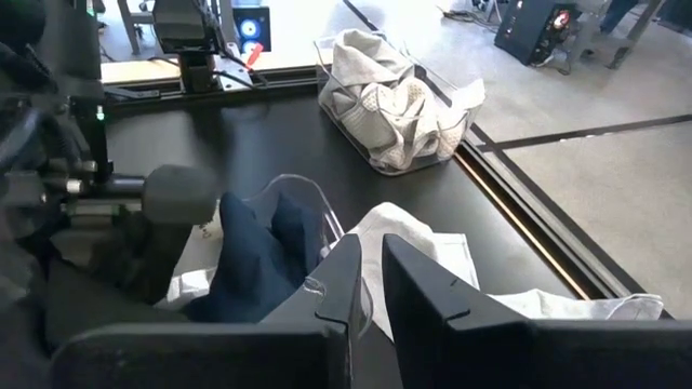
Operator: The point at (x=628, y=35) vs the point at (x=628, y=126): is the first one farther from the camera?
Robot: Yes.
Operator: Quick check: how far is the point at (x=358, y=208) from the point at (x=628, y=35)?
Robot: 3.75 m.
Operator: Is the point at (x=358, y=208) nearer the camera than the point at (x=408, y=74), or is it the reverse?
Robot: The point at (x=358, y=208).
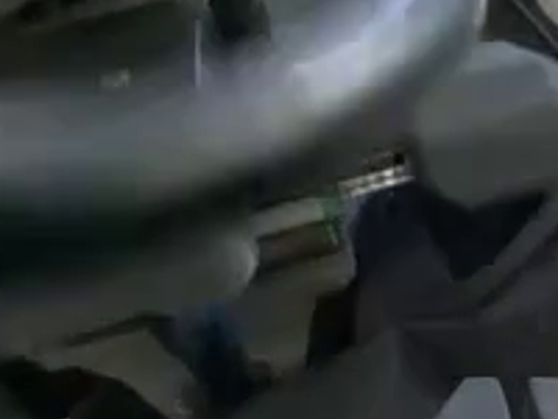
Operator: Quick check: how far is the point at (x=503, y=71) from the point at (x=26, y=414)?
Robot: 0.15 m.
